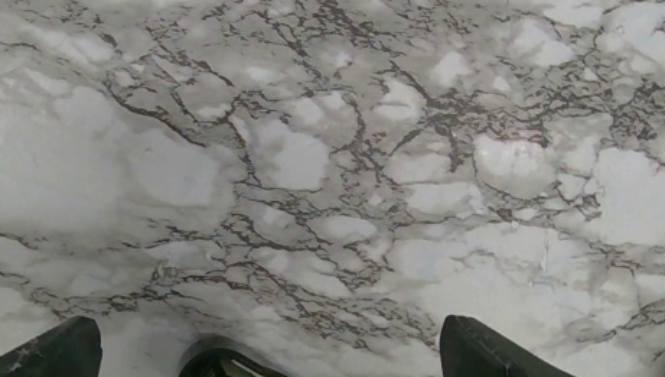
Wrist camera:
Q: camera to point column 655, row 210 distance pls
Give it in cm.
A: Somewhere near 28.5 centimetres.
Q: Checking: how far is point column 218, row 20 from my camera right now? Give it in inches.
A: About 8.6 inches.
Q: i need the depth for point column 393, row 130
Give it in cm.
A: Approximately 24.1 centimetres.
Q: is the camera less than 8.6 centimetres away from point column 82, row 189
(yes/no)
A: No
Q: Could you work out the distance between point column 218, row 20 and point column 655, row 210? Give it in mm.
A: ~206 millimetres
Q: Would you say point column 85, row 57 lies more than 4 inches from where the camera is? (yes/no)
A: Yes
